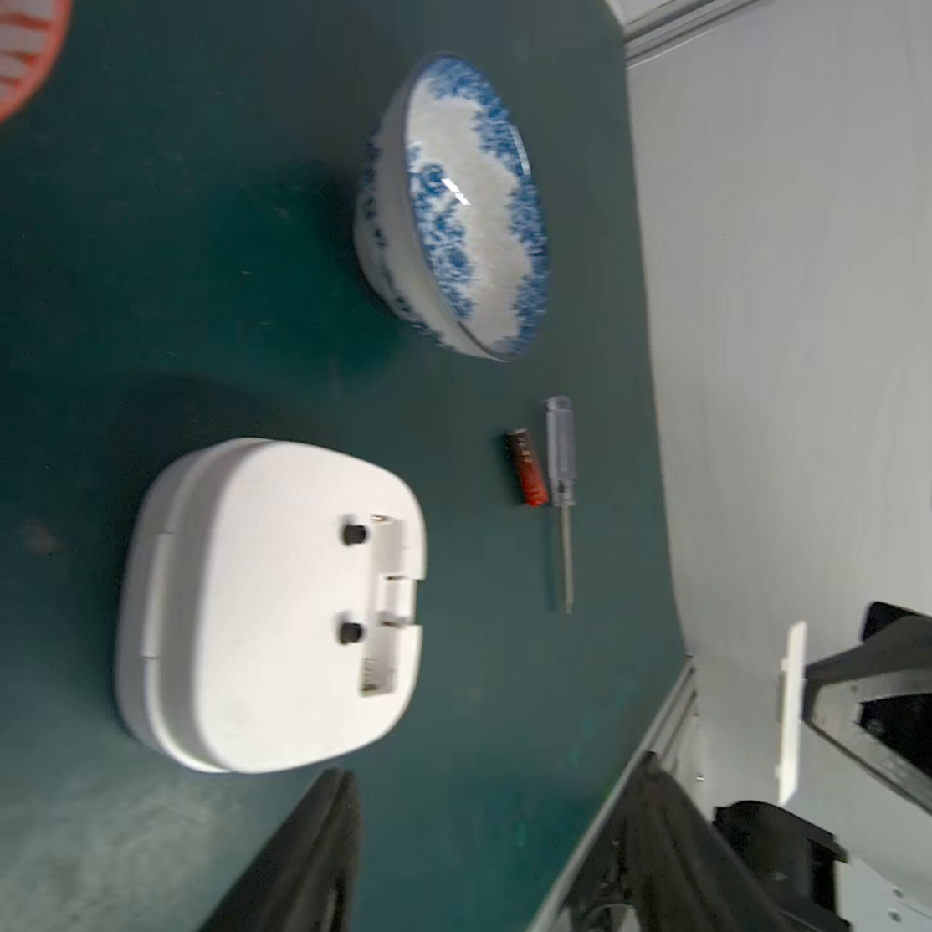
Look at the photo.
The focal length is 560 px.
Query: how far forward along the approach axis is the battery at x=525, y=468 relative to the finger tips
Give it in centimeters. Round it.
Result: 25 cm
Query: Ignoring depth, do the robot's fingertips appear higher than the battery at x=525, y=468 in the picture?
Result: no
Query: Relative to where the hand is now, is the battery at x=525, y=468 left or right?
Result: right
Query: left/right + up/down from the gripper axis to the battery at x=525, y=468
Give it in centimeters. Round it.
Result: 2 cm right / 6 cm down
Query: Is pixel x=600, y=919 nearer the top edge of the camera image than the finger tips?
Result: no
